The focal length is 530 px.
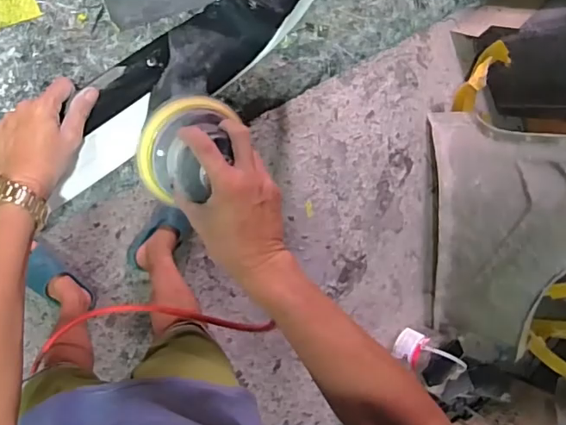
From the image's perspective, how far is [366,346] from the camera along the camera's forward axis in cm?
44.5

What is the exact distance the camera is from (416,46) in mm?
1695

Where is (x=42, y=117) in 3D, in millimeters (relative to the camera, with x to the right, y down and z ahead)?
(-212, -81, 428)

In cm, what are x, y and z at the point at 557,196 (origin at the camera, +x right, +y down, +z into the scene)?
(82.4, -1.5, 142.6)

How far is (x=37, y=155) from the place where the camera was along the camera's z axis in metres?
0.421

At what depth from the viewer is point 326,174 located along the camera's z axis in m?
1.599

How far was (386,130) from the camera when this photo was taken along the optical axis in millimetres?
1686

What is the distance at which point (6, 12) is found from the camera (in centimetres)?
46.3

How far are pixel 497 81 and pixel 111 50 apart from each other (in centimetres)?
164.9

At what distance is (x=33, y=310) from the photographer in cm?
126.0

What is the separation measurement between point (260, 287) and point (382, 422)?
0.166 metres

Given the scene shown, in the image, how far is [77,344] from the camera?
3.280 feet

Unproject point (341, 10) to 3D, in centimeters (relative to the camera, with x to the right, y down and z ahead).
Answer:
(7.8, -24.4, 61.5)

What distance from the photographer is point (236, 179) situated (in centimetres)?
46.6

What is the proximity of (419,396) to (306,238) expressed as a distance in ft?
3.818
